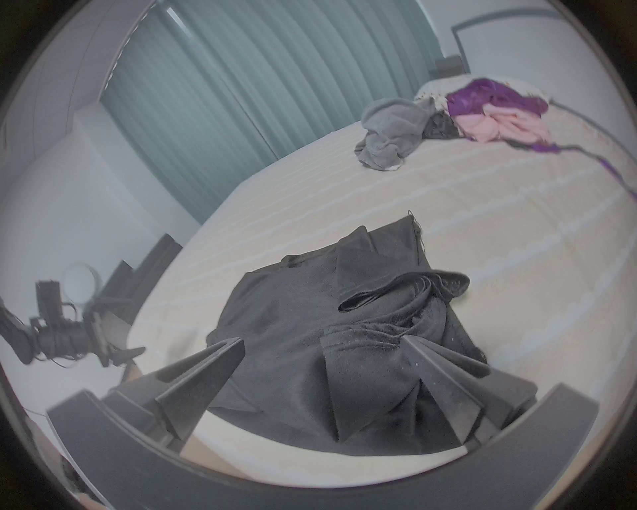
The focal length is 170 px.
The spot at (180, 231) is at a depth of 1.94 metres.
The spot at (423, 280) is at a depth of 0.13 metres.
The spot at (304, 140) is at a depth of 1.35 metres.
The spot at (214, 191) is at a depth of 1.81 metres.
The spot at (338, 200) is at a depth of 0.32 metres.
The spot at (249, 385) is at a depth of 0.14 metres.
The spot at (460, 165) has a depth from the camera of 0.22 metres.
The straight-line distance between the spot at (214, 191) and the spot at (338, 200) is 2.08 metres.
